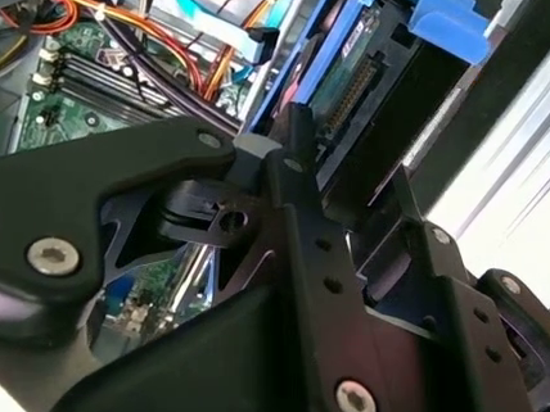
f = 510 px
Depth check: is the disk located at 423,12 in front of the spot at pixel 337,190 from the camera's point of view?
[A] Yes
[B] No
A
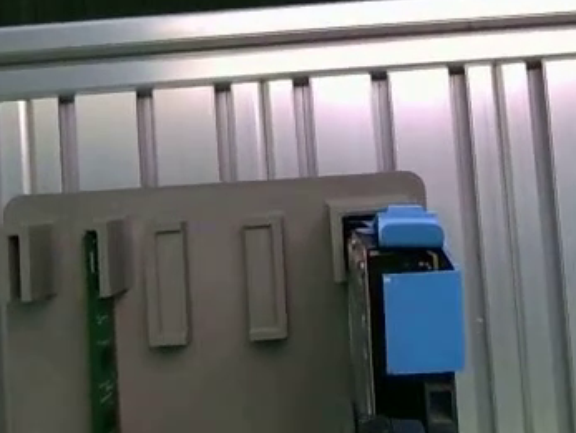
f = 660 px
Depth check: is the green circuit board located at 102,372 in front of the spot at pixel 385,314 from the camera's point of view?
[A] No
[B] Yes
A
